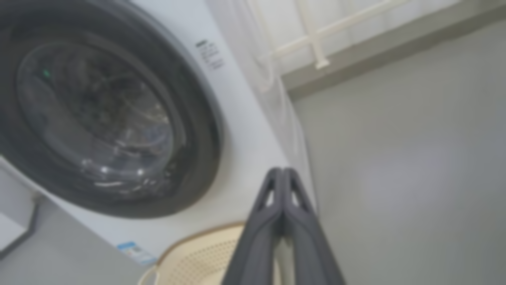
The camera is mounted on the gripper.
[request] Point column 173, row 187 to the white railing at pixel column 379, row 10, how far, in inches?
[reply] 42.5
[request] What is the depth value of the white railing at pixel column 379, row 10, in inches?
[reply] 38.4
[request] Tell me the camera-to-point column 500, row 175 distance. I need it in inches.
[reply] 17.4
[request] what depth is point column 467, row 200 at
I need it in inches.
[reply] 17.5
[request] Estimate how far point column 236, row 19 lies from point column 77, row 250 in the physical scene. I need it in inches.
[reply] 42.8
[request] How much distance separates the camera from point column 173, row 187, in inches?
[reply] 19.2
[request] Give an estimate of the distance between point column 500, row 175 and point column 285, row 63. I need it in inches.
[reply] 35.1
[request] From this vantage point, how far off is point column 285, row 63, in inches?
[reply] 44.5
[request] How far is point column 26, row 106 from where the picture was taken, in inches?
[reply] 18.5
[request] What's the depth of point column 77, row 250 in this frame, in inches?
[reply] 40.0
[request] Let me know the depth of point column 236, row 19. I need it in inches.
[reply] 18.5
